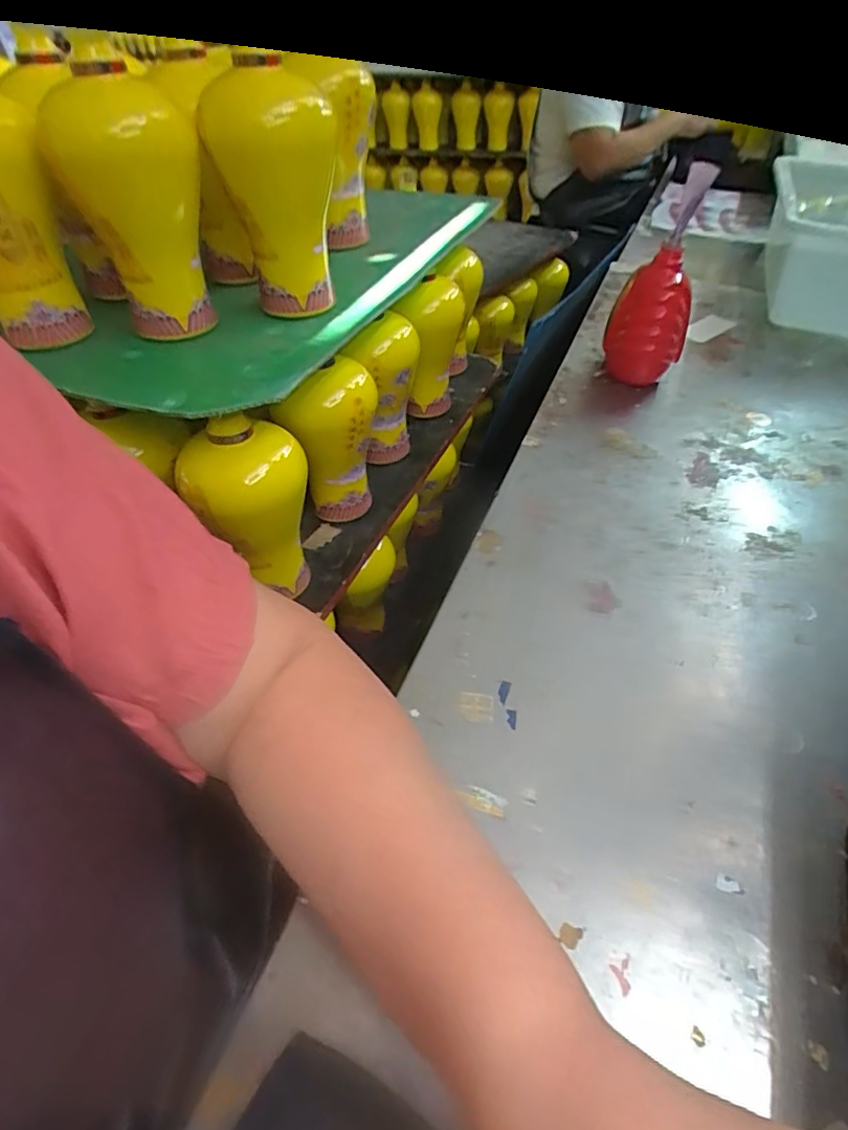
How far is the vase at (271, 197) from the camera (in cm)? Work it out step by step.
Opposite edges: (273, 50), (273, 317)
True span ≈ 21.3 cm
Span in pixels = 317 - 50 = 267 px
Focal length ≈ 580 px
Distance = focal length · true span / span in pixels = 580 · 21.3 / 267 = 46.3 cm
